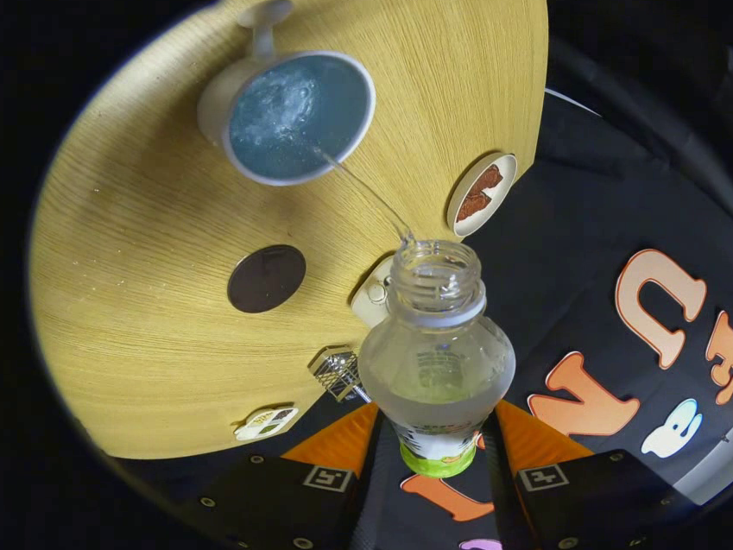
Query: What's the range from the camera to the dark round coaster @ x=267, y=278? Use mm.
Result: About 274 mm.
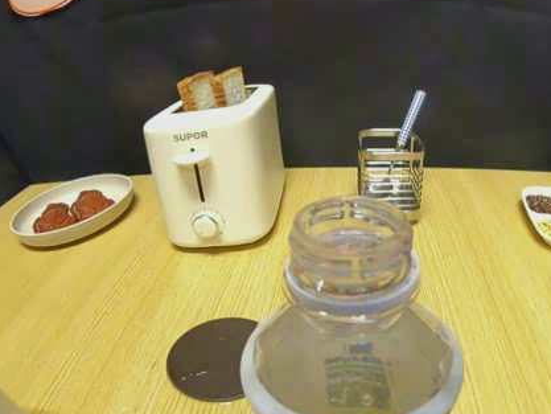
Query: What's the range from the camera to the point at x=512, y=308? Use mm.
Result: About 319 mm.
